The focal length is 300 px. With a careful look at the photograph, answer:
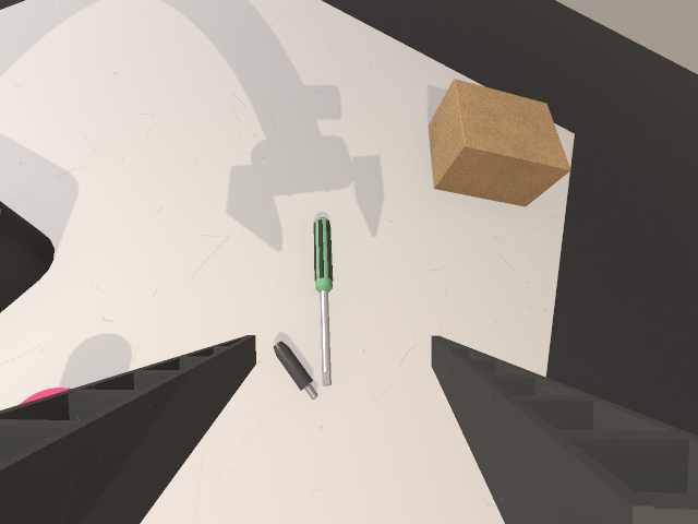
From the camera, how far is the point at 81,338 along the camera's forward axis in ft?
0.706

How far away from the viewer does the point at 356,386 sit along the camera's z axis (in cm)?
24.2

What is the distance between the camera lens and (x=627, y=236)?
1.766 metres

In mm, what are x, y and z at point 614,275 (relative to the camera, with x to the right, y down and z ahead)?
(1420, 73, 1604)

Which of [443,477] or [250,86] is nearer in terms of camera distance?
[443,477]

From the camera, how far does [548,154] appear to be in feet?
1.048

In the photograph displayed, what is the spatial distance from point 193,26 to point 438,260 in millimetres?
427

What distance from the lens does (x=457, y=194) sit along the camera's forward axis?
1.179 feet

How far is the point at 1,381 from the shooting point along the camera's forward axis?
196 millimetres

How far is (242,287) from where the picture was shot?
0.840ft

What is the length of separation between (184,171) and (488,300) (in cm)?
32.7

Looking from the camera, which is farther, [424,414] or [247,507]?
[424,414]

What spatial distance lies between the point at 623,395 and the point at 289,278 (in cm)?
171.4

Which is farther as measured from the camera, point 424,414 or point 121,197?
point 121,197

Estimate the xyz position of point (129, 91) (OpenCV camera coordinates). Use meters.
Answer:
(-0.234, -0.182, 0.320)

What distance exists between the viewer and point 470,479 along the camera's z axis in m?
0.231

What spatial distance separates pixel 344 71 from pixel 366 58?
5.4 centimetres
